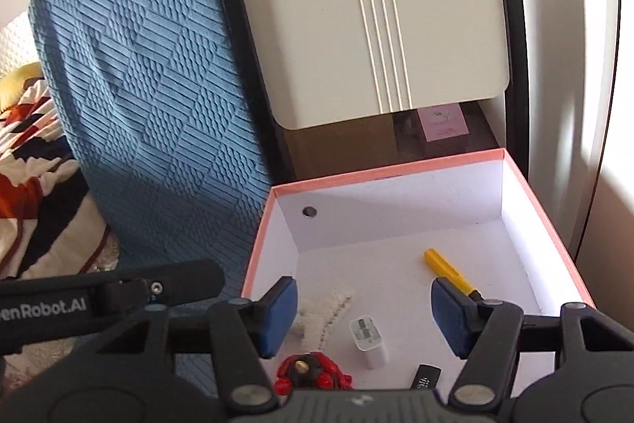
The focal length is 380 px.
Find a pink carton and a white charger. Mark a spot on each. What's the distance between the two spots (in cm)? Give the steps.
Pink carton: pixel (443, 123), depth ~ 132.0 cm
White charger: pixel (368, 336), depth ~ 36.9 cm
Gap across the image ~ 47.6 cm
Depth gap = 132.0 - 36.9 = 95.1 cm
Distance = sqrt(gap across the image**2 + depth gap**2) = sqrt(47.6**2 + 95.1**2) = 106.3 cm
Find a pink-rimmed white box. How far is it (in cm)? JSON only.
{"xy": [525, 240], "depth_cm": 42.5}
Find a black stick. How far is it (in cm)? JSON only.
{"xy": [427, 378], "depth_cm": 35.2}
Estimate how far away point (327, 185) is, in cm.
48.9
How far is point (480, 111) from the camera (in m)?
1.43
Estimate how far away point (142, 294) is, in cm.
12.7
